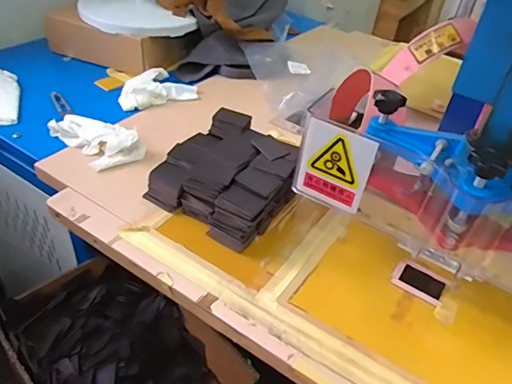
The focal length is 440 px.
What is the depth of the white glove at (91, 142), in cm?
74.4
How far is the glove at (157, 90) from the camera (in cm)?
90.5
